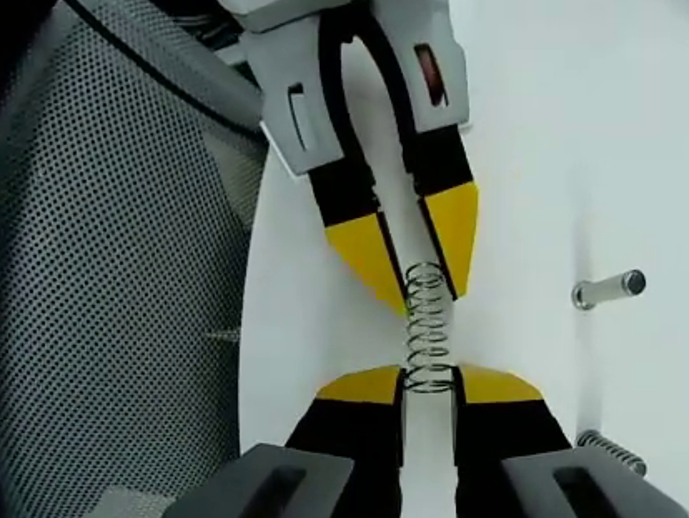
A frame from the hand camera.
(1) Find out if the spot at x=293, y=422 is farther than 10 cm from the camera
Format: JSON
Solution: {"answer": true}
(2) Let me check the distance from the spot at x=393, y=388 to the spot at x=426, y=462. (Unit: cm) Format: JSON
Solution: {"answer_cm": 10.9}
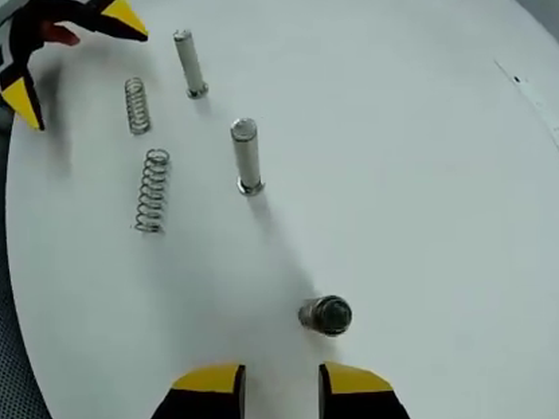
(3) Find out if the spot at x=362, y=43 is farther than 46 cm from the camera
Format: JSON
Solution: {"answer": false}
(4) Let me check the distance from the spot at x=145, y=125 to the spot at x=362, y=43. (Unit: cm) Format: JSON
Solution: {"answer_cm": 21.3}
